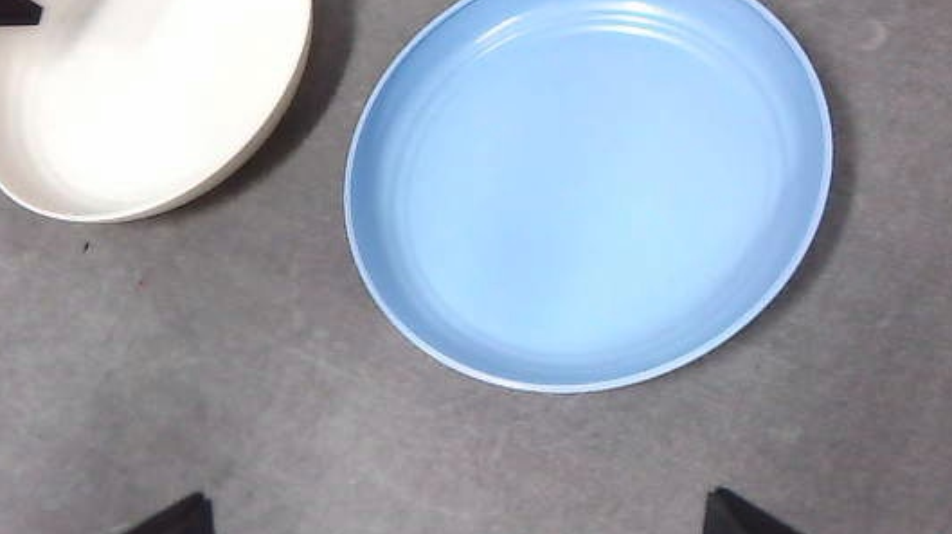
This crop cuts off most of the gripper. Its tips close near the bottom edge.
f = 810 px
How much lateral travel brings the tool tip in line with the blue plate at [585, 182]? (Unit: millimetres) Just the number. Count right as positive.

56

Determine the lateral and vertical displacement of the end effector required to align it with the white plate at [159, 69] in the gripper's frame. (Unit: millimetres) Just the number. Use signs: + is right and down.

[-162, -41]

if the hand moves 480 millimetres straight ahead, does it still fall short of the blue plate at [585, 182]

No

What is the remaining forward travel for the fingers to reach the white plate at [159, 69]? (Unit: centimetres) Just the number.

35.6

